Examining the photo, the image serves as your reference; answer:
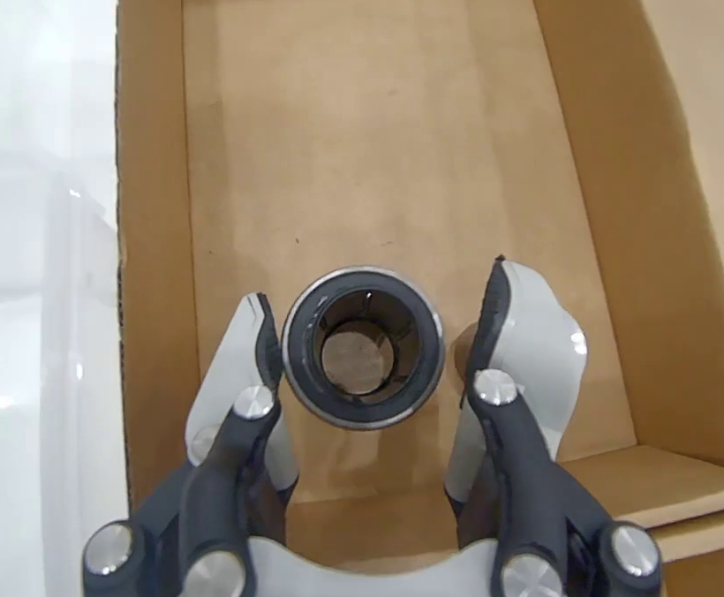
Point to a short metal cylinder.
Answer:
(363, 350)

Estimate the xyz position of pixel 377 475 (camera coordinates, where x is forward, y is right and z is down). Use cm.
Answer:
(19.1, 0.5, 8.1)

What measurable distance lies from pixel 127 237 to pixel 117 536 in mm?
103

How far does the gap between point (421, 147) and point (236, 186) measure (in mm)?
97

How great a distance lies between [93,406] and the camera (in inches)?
7.76

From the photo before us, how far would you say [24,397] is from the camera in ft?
0.648

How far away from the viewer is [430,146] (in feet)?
0.723

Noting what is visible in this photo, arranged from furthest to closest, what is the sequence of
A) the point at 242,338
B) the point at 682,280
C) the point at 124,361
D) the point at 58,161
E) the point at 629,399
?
the point at 58,161 → the point at 629,399 → the point at 682,280 → the point at 124,361 → the point at 242,338

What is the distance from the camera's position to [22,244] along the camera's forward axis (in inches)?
8.26

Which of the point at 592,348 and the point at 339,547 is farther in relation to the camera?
the point at 592,348

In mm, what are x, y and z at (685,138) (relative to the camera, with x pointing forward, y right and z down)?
(153, 127, -63)

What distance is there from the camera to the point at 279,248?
0.209m

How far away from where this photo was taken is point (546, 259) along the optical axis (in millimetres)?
210

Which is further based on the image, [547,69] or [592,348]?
[547,69]

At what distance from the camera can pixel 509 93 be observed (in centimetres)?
22.7

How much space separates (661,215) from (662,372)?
0.224ft

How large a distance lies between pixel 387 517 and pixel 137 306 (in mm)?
122

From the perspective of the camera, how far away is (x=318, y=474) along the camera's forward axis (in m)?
0.191
